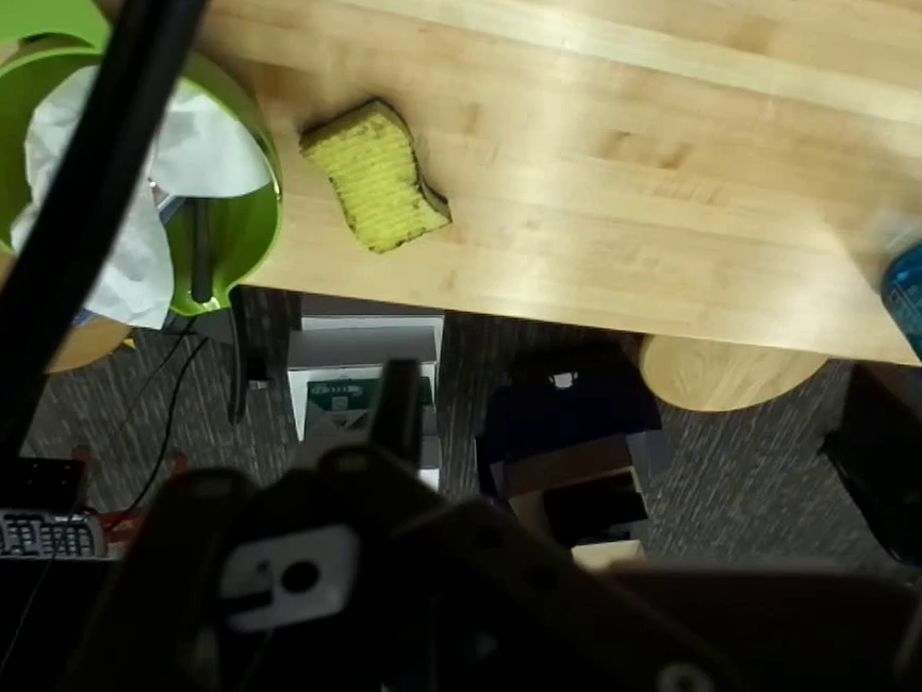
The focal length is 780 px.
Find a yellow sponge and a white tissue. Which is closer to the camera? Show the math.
Yellow sponge: at (358, 147), depth ≈ 53.1 cm
White tissue: at (207, 161), depth ≈ 47.6 cm
Depths: 47.6 < 53.1
Closer to the camera: white tissue
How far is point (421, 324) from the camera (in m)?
1.97
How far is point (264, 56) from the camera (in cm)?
51.1
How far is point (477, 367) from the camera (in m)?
2.25
